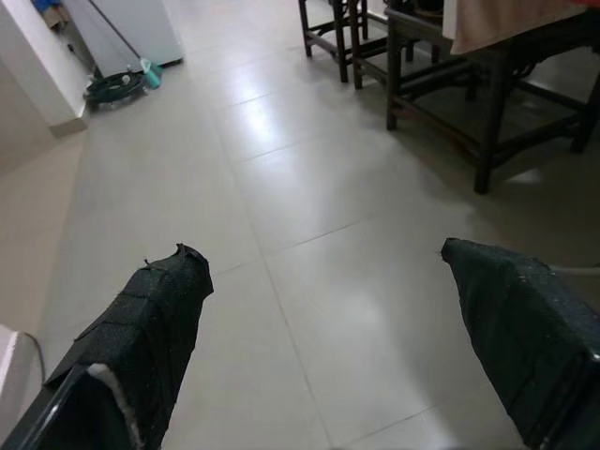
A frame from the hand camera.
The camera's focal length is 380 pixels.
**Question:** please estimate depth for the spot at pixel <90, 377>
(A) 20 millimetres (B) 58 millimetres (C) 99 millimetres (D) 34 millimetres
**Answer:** (B) 58 millimetres

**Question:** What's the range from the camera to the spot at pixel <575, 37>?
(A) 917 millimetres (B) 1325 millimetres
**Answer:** (A) 917 millimetres

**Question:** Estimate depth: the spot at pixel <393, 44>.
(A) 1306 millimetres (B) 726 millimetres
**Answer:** (A) 1306 millimetres

